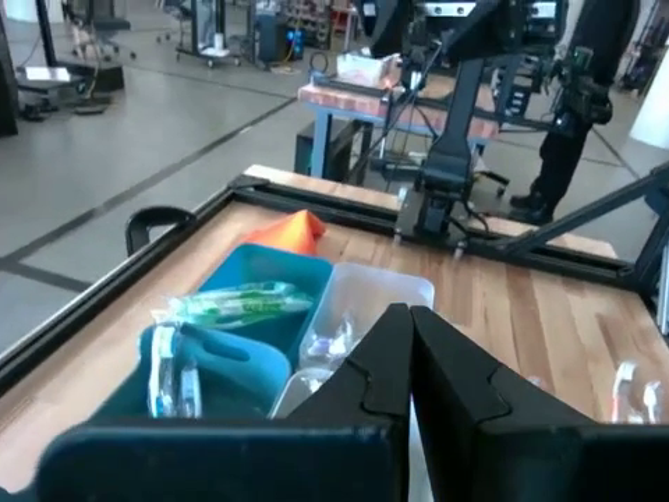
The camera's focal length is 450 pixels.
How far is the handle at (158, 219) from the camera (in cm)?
63.9
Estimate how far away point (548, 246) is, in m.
0.804
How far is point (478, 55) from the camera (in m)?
0.349
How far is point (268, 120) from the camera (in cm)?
416.1
